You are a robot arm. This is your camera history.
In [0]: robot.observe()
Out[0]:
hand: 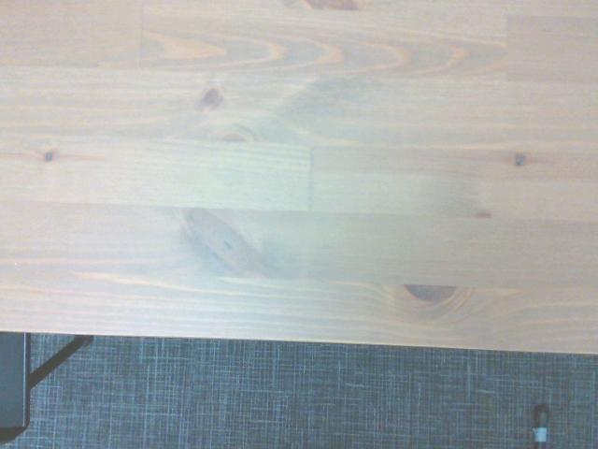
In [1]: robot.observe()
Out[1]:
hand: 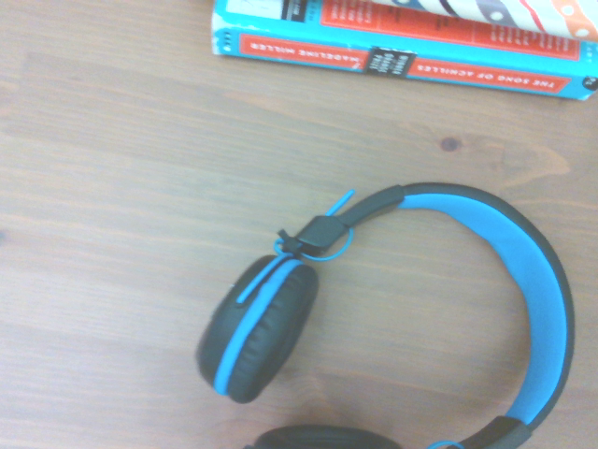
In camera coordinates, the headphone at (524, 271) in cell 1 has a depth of 30.3 centimeters.
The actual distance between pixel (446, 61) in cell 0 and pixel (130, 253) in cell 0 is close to 24.9 centimeters.
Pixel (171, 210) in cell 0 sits 38.1 centimeters from the camera.
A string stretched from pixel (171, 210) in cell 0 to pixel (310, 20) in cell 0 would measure 16.1 centimeters.
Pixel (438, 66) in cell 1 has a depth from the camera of 31.0 centimeters.
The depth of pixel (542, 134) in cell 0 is 38.2 centimeters.
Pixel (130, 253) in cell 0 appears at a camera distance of 37.9 centimeters.
